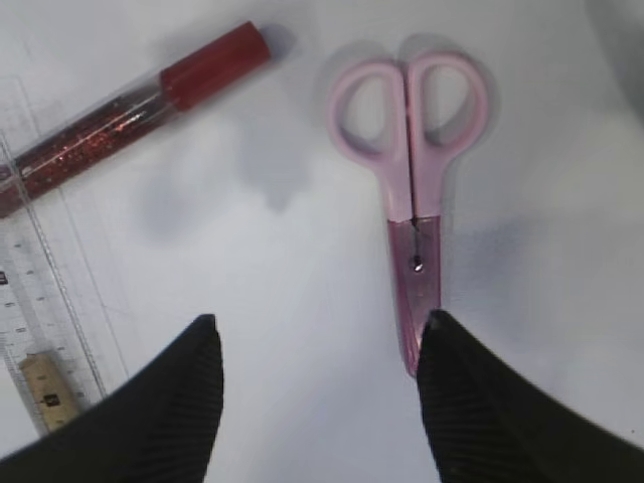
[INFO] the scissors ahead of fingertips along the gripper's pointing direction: 6.6cm.
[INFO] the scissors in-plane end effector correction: Right: 3.3cm, up: 1.9cm.
